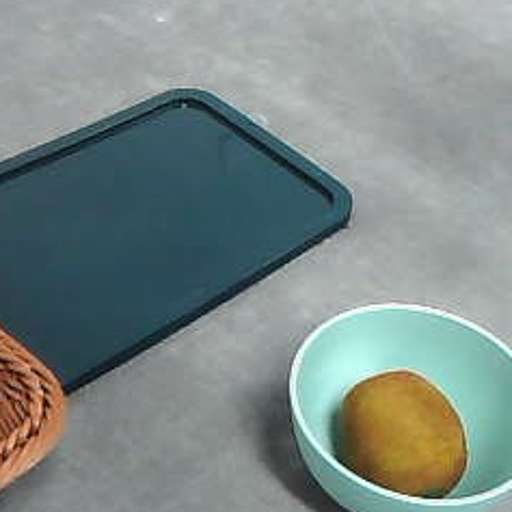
- What width must the gripper clear to close on the orange-brown fruit, in mm?
- Roughly 59 mm
- Of the two, the mint-green bowl and the flat dark green rectangular plate, which is closest to the camera?
- The mint-green bowl
- In this image, which is closer: the desk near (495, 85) or the orange-brown fruit?
- The orange-brown fruit
